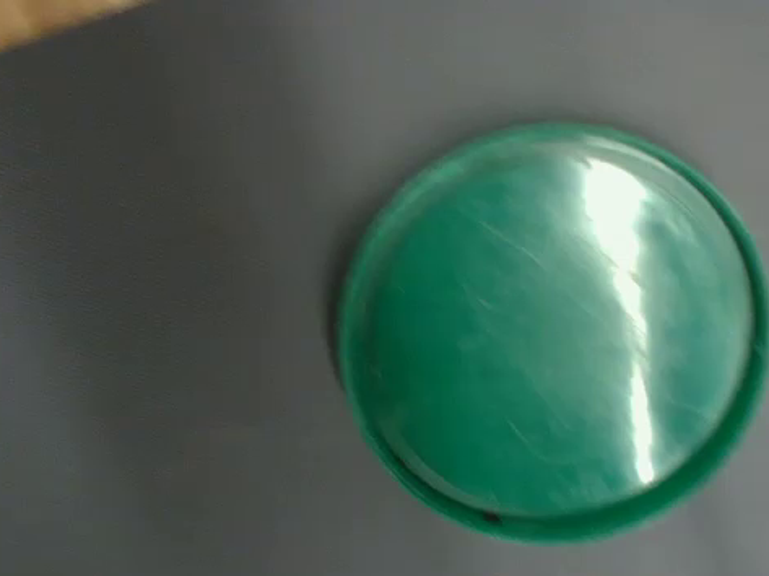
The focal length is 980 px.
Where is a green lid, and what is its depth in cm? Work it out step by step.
Position in the image: (553, 326)
Edges: (383, 462), (726, 204)
Apparent size = sqrt((726 - 383)**2 + (462 - 204)**2) = 429 px
Actual size ~ 8.6 cm
Depth = focal length * actual size / apparent size = 980 * 8.6 / 429 = 19.6 cm
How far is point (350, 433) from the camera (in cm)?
21.0
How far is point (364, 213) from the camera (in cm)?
19.6
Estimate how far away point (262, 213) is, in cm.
19.4
